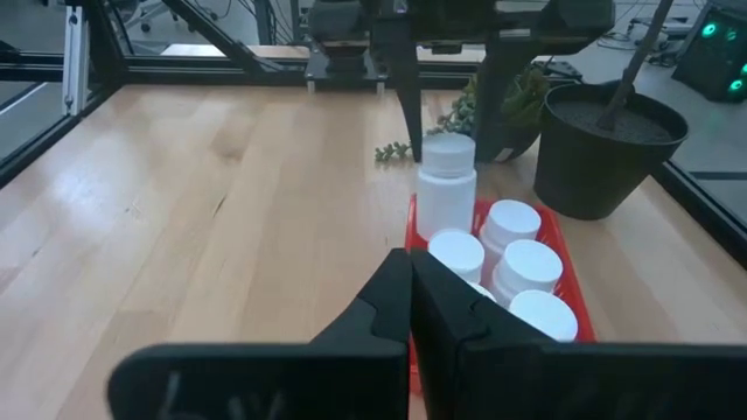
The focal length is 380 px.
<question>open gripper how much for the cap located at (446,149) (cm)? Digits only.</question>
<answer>3</answer>
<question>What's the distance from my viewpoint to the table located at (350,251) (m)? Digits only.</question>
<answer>0.34</answer>
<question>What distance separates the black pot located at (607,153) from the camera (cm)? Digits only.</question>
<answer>32</answer>
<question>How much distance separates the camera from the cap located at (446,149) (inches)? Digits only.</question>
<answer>10</answer>
